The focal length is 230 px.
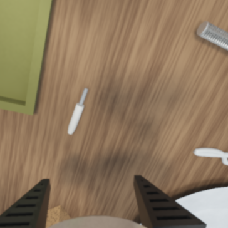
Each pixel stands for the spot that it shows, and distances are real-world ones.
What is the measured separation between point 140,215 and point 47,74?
0.443 feet

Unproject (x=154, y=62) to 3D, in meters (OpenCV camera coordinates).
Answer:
(0.036, -0.046, 0.204)

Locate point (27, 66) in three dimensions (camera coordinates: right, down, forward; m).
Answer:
(-0.075, -0.041, 0.187)

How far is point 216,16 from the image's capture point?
0.191 m

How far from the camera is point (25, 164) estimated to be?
0.788ft

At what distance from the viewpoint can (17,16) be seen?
16.8 centimetres

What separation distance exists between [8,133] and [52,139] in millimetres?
44

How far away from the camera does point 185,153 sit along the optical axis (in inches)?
10.12

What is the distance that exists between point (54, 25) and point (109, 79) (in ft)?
0.219

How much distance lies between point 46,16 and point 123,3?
6.1cm

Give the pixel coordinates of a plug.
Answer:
(77,112)

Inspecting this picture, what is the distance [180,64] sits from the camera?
208 mm

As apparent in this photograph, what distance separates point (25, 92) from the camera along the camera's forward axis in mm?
199

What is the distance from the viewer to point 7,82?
19.2cm

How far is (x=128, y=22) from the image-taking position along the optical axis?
0.184 m
